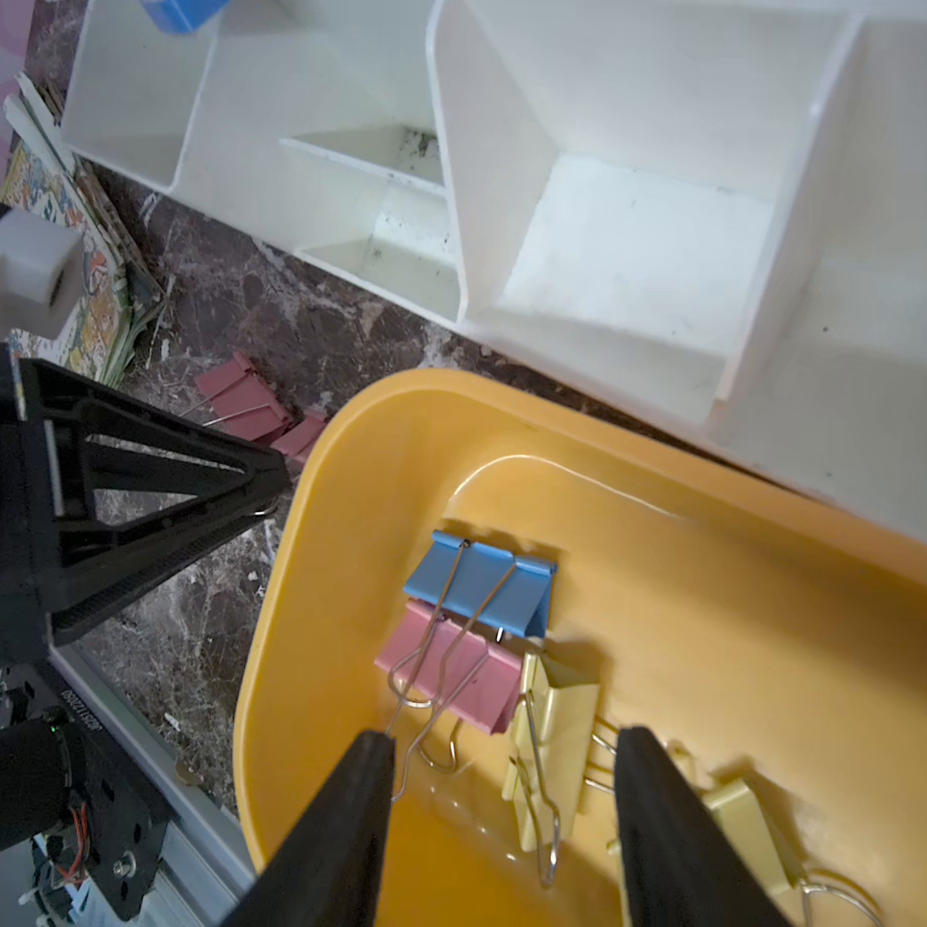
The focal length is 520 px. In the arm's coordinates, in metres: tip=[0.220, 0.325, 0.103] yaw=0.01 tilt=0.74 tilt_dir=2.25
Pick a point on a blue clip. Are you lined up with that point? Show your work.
Blue clip: pixel (514, 612)
Spot straight below the gripper: (628, 654)
Gap right in the picture ~ -0.033 m
Gap up in the picture ~ 0.012 m
Picture right, in the arm's axes = (cos(yaw), sin(yaw)) = (cos(0.01), sin(0.01)) = (1.000, 0.010)
Picture up, in the arm's axes = (-sin(yaw), cos(yaw)) = (-0.010, 1.000)
Move = gap right * picture right + gap up * picture up = -0.033 * (1.000, 0.010) + 0.012 * (-0.010, 1.000) = (-0.033, 0.012) m
New position = tip + move = (0.220, 0.325) + (-0.033, 0.012) = (0.187, 0.337) m
Distance to move = sqrt((-0.033)**2 + 0.012**2) = 0.035 m
Lined up (within 0.02 m)? 0.035 >= 0.02, so no
